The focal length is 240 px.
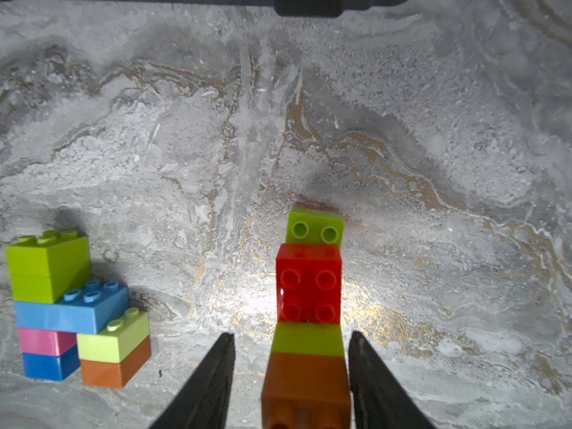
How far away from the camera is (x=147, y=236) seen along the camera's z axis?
19.1 centimetres

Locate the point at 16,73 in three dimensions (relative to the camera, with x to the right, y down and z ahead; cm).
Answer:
(-20.4, -10.0, 18.6)

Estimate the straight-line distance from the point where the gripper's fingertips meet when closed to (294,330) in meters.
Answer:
0.013

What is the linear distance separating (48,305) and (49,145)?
112 mm

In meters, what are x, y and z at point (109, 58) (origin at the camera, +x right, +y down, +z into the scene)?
(-0.127, -0.105, 0.175)

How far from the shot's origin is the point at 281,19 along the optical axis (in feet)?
0.515

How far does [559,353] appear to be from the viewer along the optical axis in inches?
6.41

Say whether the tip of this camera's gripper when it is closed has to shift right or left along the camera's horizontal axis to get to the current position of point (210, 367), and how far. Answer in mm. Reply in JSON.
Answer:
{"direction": "left", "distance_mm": 27}

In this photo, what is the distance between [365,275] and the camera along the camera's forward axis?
173mm

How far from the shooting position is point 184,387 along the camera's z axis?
0.227ft

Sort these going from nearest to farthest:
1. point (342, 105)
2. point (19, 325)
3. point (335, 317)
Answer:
point (335, 317)
point (342, 105)
point (19, 325)

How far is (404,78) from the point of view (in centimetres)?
15.1

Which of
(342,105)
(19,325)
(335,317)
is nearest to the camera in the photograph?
(335,317)

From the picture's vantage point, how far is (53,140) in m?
0.190

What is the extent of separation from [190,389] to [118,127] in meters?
0.184

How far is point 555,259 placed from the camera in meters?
0.154

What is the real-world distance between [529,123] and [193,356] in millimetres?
286

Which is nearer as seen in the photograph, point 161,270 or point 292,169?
point 292,169

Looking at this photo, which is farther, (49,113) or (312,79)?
(49,113)

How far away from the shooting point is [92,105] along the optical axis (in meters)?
0.182

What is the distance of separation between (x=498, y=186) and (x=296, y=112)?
0.463ft

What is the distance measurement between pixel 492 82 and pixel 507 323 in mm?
151

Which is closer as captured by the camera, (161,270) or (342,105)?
(342,105)

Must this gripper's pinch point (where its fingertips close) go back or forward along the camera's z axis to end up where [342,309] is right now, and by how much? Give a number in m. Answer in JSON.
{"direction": "forward", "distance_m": 0.083}

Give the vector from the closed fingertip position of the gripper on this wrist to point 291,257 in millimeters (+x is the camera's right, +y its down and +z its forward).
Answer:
(-1, -30, 16)

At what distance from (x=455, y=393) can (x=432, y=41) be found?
23.0cm

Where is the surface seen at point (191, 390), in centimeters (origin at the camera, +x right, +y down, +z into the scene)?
(-2.6, 4.5, 6.8)
